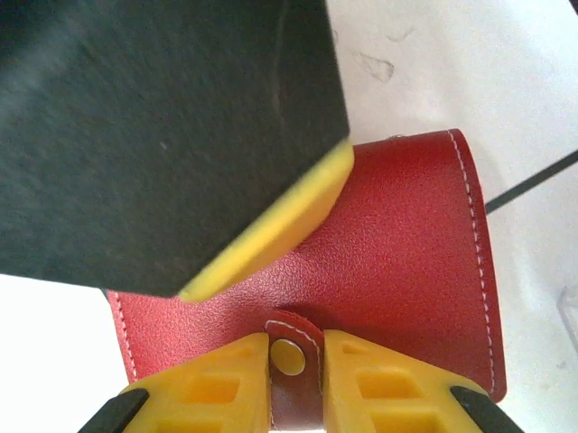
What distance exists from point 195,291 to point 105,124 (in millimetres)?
28

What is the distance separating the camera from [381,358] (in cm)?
7.3

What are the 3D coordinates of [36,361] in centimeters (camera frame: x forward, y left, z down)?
(14.0, 10.0, 5.6)

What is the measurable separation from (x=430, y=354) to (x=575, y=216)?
84 millimetres

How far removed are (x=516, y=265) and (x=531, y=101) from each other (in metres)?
0.06

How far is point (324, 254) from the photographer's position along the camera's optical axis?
0.288 feet

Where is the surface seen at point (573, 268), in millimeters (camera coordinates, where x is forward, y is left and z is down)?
(128, -103, 17)

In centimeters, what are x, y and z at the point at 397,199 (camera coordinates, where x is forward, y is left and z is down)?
(8.7, -2.7, -0.5)

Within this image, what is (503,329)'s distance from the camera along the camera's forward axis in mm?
130

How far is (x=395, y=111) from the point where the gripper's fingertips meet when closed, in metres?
0.09

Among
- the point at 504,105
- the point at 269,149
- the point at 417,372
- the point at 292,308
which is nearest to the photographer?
the point at 269,149

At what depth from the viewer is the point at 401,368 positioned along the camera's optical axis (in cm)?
6.9

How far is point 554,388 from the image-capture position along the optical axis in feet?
0.43

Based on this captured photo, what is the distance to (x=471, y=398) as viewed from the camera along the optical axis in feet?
0.19

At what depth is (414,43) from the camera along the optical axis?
0.416 ft

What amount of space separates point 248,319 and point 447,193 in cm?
5.8

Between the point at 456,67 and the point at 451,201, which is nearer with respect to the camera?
the point at 451,201

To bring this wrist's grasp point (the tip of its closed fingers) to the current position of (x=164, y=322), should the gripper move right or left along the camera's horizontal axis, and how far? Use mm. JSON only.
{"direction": "left", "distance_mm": 35}

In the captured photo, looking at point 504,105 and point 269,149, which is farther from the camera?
point 504,105

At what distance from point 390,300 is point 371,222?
0.066 ft

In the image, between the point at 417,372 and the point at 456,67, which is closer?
the point at 417,372

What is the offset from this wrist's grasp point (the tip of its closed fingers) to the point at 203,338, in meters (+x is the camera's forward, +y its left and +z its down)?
(0.000, 0.024, -0.003)

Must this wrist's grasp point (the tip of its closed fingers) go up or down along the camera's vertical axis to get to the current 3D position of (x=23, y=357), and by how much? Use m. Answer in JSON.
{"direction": "down", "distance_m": 0.020}

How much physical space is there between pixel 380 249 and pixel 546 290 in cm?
8.5

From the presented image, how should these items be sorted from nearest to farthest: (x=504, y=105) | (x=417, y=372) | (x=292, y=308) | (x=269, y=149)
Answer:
(x=269, y=149) → (x=417, y=372) → (x=292, y=308) → (x=504, y=105)

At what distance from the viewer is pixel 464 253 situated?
87 mm

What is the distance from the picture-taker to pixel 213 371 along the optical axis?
0.231 feet
